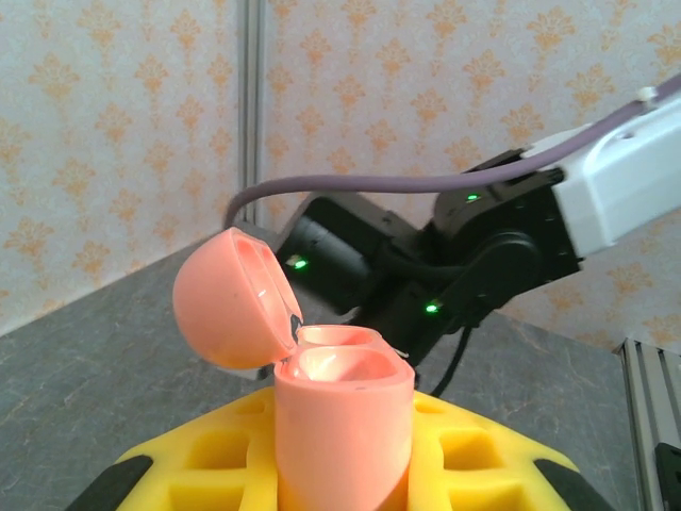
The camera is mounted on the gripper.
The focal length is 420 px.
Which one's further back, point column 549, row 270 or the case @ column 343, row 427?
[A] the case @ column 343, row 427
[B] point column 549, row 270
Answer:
B
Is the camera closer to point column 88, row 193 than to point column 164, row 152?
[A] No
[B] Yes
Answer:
B
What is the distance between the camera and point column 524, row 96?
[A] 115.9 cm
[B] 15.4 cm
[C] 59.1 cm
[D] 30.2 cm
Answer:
C
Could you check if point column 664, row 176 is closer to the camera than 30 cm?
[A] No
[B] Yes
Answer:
B
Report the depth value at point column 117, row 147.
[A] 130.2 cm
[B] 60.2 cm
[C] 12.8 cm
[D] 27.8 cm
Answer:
B
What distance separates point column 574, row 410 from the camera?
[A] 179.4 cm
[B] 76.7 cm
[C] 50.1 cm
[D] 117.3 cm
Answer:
C
